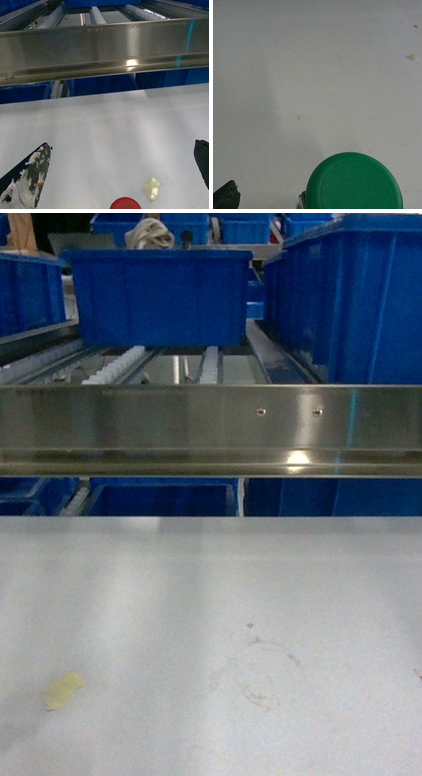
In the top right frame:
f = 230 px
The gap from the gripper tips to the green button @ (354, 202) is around 19 mm.
